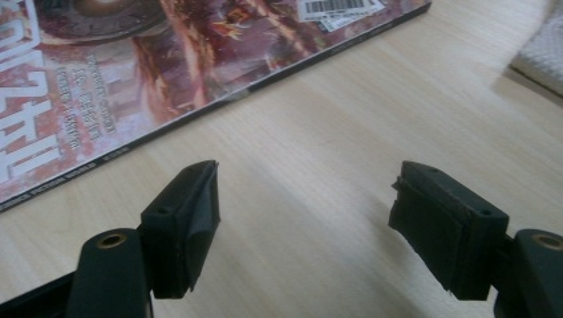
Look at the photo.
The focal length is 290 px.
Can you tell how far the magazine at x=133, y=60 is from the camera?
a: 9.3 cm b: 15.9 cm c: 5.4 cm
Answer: b
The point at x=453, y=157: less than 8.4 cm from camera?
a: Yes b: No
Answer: b
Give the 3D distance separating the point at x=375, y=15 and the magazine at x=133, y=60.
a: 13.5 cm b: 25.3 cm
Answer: a
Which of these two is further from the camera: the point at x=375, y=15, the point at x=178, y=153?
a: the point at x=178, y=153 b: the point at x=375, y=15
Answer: b
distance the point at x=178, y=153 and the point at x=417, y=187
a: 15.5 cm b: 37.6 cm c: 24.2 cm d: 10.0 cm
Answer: d
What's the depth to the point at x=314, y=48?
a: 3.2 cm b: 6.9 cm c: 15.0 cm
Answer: c
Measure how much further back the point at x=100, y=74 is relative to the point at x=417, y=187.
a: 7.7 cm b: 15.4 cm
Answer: a
